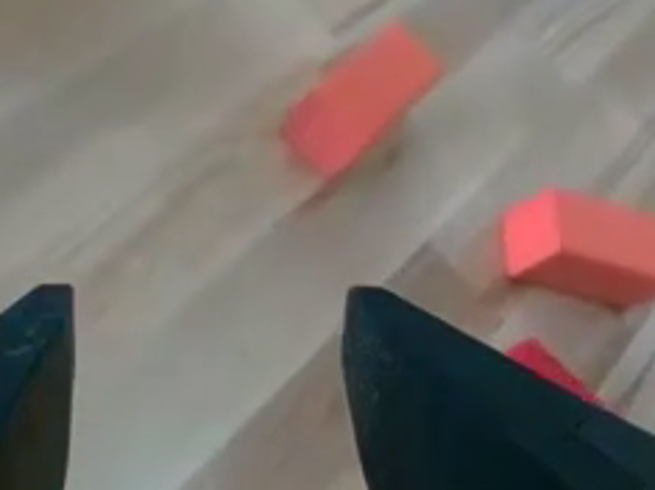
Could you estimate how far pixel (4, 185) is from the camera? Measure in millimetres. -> 293
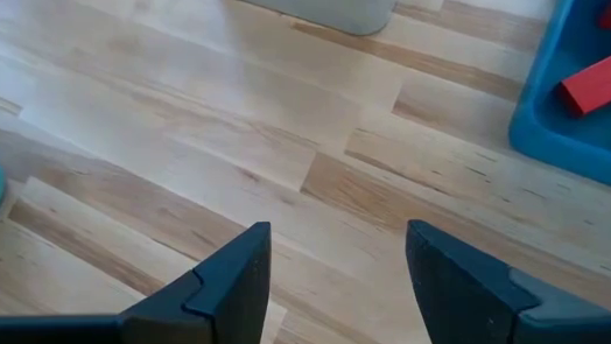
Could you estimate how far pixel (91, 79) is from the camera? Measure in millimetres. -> 372
